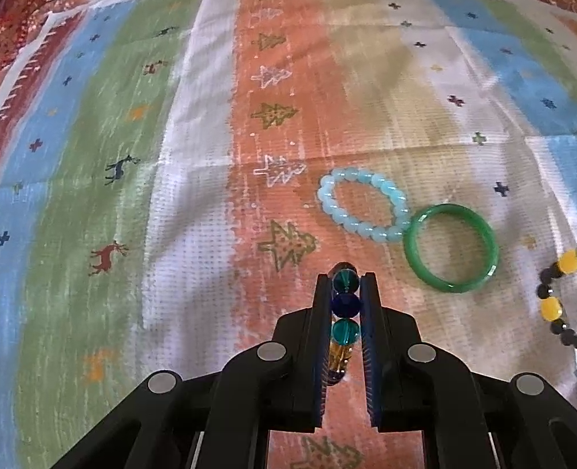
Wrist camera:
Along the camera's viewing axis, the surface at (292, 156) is 28.9 cm out.
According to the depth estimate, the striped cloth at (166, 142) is 29.9 cm from the camera.
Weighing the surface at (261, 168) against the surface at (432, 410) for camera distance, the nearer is the surface at (432, 410).
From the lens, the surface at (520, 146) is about 28.5 cm away.
